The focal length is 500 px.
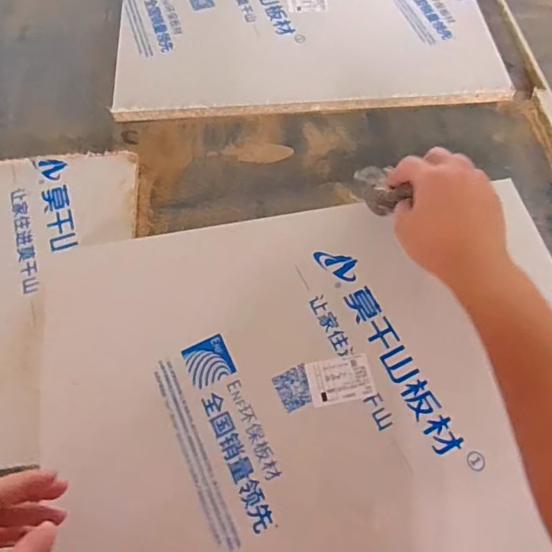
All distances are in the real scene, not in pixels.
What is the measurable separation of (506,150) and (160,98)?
0.460 metres

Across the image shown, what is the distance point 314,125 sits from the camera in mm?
650

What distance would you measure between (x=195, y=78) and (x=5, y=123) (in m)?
0.256

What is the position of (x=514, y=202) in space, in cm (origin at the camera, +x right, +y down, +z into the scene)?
(26.8, -8.4, 55.7)

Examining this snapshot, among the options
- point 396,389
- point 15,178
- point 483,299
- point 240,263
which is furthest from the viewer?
point 15,178

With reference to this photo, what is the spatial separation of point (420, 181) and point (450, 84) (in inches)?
12.74

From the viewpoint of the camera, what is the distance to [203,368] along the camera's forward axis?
19.02 inches

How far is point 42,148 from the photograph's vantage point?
64.8 cm

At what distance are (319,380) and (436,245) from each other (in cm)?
16.7

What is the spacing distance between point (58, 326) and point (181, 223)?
176mm

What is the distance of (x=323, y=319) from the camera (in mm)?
504

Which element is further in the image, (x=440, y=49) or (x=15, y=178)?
(x=440, y=49)

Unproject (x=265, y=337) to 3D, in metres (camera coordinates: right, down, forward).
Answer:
(-0.010, 0.057, 0.495)

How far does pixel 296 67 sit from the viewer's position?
68.5 centimetres

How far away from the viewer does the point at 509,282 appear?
1.213 ft

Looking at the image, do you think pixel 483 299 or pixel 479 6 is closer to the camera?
pixel 483 299

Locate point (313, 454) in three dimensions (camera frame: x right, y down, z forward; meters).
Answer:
(0.033, 0.151, 0.453)

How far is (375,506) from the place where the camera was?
43.9cm

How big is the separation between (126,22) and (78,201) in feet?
1.000

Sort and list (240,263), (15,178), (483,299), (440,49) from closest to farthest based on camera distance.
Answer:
(483,299), (240,263), (15,178), (440,49)

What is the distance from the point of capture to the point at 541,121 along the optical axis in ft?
2.122

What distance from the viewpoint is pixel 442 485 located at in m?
0.446

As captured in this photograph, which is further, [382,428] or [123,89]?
[123,89]
